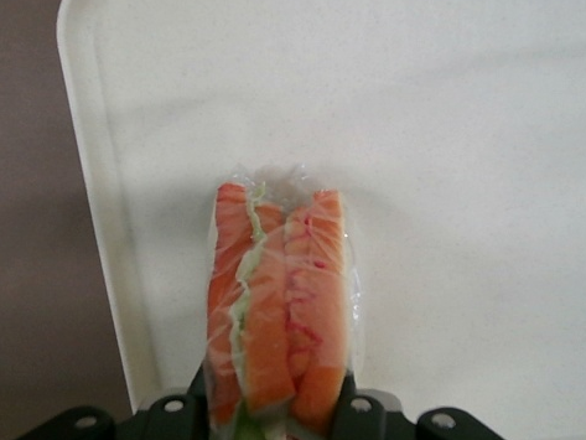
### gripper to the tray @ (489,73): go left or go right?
I'd say right.

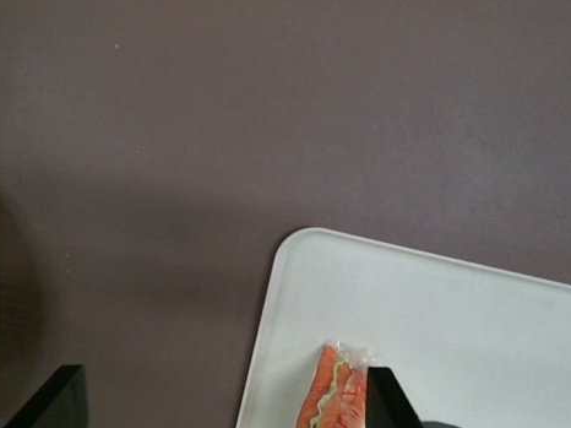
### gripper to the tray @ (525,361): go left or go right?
I'd say right.

